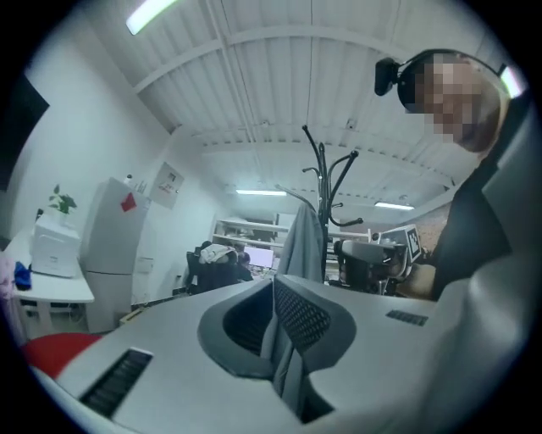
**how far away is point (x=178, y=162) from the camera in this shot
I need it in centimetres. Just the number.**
166

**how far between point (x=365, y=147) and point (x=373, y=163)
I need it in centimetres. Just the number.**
40

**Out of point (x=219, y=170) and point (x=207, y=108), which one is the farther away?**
point (x=219, y=170)

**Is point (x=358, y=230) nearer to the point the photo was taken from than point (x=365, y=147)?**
Nope.

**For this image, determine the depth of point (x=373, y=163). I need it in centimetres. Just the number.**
182

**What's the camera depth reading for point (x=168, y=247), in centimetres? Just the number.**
168

